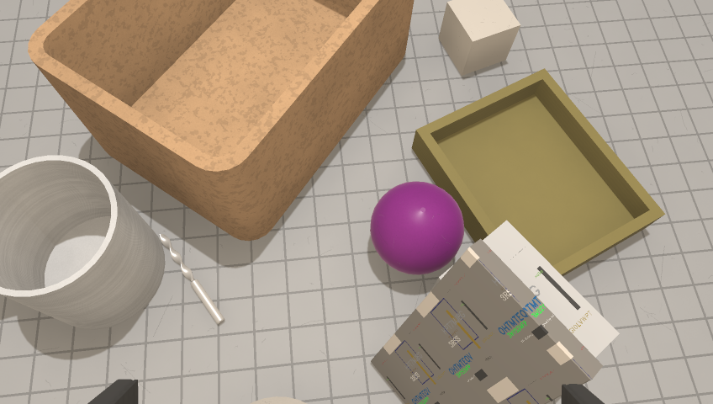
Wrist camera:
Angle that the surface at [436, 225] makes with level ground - 24 deg
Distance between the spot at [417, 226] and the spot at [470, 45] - 15.3 cm
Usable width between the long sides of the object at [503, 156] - 9.3 cm
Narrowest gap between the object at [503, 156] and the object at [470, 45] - 3.2 cm
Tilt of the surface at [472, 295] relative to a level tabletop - 70 deg
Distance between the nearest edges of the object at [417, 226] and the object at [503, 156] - 0.9 cm
